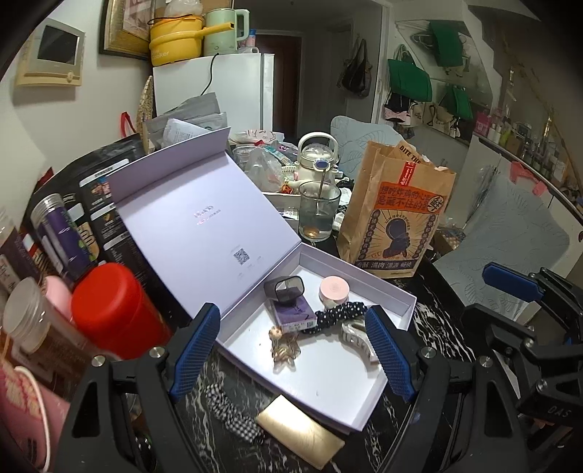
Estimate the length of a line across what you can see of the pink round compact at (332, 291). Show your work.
Physical span: about 5.4 cm
Edge pixels: (319, 297), (348, 284)
Span in the image = sqrt((348 - 319)^2 + (297 - 284)^2) = 32 px
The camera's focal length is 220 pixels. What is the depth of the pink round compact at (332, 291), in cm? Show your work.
Distance from the camera = focal length * physical span / span in the image = 220 * 5.4 / 32 = 37.1 cm
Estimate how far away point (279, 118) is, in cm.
338.4
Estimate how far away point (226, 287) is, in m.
0.29
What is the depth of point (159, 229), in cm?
26.9
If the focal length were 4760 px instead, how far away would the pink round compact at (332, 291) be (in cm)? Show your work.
Distance from the camera = focal length * physical span / span in the image = 4760 * 5.4 / 32 = 803.2 cm
